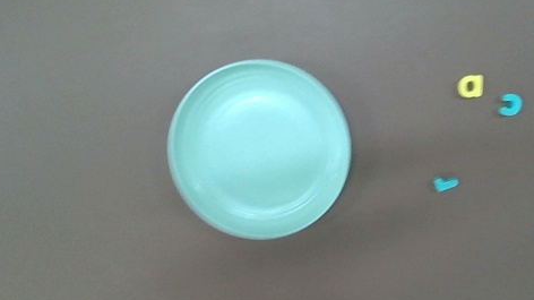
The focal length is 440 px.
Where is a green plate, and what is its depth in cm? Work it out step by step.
Position in the image: (258, 142)
Edges: (168, 149), (350, 149)
Apparent span = 350 − 168 = 182 px
True span ≈ 19.8 cm
Depth = focal length × true span / apparent span = 440 × 19.8 / 182 = 47.9 cm
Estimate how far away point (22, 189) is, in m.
0.51
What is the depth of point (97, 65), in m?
0.48
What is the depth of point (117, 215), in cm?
52.0
